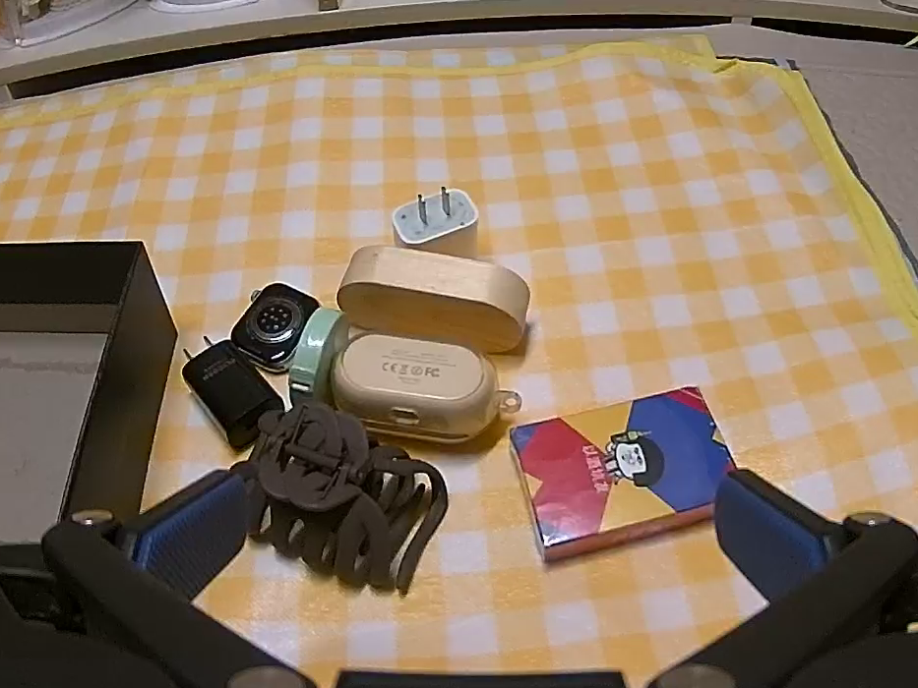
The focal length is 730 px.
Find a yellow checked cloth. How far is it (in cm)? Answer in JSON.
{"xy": [681, 213], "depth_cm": 41.1}
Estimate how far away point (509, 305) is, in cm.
33.6
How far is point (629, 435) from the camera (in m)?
0.31
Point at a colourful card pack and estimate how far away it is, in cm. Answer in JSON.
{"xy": [627, 471], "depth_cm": 29.8}
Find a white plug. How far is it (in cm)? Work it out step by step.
Location: (441, 222)
Opposite edges: (393, 215), (476, 224)
Span in pixels = sqrt((476 - 393)**2 + (224 - 215)**2) = 83 px
Real span ~ 4.2 cm
Depth = focal length * real span / span in pixels = 730 * 4.2 / 83 = 36.9 cm
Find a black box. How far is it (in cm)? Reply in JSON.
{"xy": [4, 373], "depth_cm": 33.4}
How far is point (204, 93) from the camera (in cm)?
47.5
